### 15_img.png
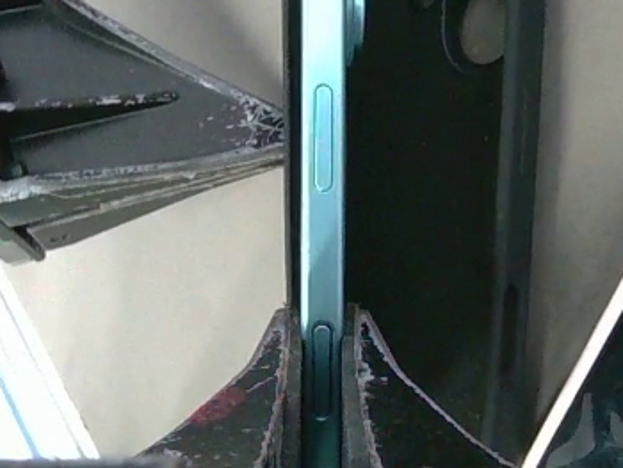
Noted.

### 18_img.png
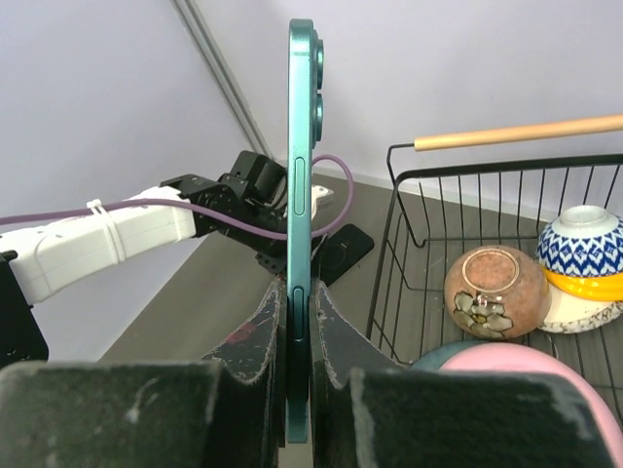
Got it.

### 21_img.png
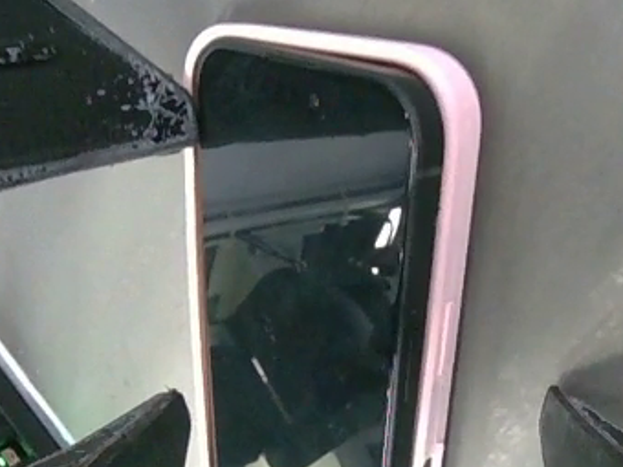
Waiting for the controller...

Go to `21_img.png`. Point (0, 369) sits 30.5 centimetres from the camera.
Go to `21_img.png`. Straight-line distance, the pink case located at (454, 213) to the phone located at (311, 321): 4.3 centimetres.
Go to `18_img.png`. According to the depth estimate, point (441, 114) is 60.0 centimetres from the camera.
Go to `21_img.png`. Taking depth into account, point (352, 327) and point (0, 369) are 20.8 centimetres apart.
